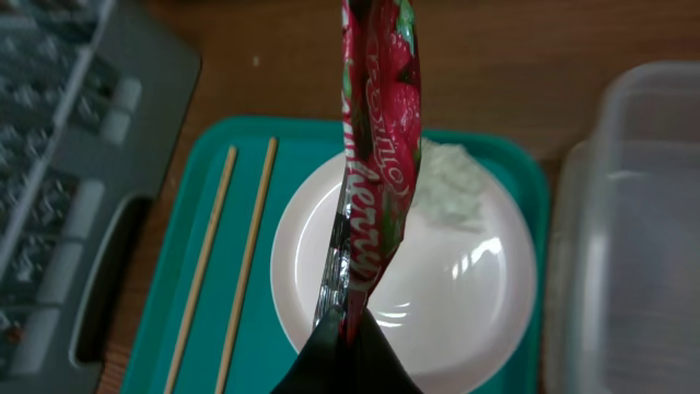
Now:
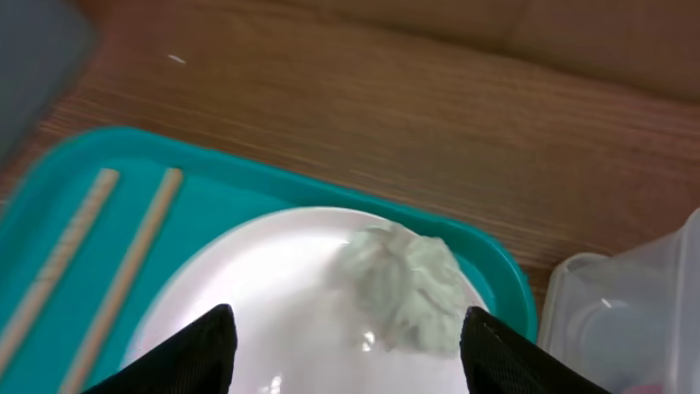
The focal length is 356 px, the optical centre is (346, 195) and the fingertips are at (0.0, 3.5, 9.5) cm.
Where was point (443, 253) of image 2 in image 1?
[460, 152]
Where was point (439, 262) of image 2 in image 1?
[456, 158]
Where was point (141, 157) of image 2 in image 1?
[248, 135]
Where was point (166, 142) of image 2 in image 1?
[262, 121]
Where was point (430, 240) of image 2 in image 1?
[451, 145]
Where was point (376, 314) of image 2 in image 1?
[416, 201]
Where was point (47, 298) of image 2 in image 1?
[213, 235]
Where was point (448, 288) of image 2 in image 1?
[464, 175]
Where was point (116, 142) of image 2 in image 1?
[230, 129]
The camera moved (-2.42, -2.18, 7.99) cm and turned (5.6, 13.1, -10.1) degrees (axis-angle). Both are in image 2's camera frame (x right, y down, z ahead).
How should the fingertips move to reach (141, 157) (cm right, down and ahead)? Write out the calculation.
Match in image 1: (248, 135)
Lens distortion: small
Corrected for the turn = (248, 135) rotated by (-5.6, -13.1, 10.1) degrees = (166, 141)
Parallax in x = 166 - 141 = 25 px
Pixels from centre = 166 - 346 = -180 px
Depth = (focal length * move right - pixels from centre * move ahead) / parallax = (356 * (-2.42) - (-180) * 7.99) / 25 = (-861.52 - (-1438.2)) / 25 = 576.68 / 25 = 23.1 cm
Right of the camera = (x - centre x) * depth / focal length = (141 - 346) * 23.1 / 356 = -13.3 cm
Down from the camera = (y - centre y) * depth / focal length = (157 - 195) * 23.1 / 356 = -2.5 cm
Offset = (right, down, depth) - fingertips = (-13.3, -2.5, 23.1) - (0.0, 3.5, 9.5) = (-13.3, -6.0, 13.6) cm
If I closed now, would that point be between the fingertips? no
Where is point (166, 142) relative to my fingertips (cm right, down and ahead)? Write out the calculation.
Match in image 1: (262, 121)
Lens distortion: small
Corrected for the turn = (262, 121) rotated by (-5.6, -13.1, 10.1) degrees = (185, 130)
Parallax in x = 185 - 166 = 19 px
Pixels from centre = 185 - 346 = -161 px
Depth = (focal length * move right - pixels from centre * move ahead) / parallax = (356 * (-2.42) - (-161) * 7.99) / 19 = (-861.52 - (-1286.39)) / 19 = 424.87 / 19 = 22.4 cm
Right of the camera = (x - centre x) * depth / focal length = (166 - 346) * 22.4 / 356 = -11.3 cm
Down from the camera = (y - centre y) * depth / focal length = (142 - 195) * 22.4 / 356 = -3.3 cm
Offset = (right, down, depth) - fingertips = (-11.3, -3.3, 22.4) - (0.0, 3.5, 9.5) = (-11.3, -6.8, 12.9) cm
If I closed now, would that point be between the fingertips? no
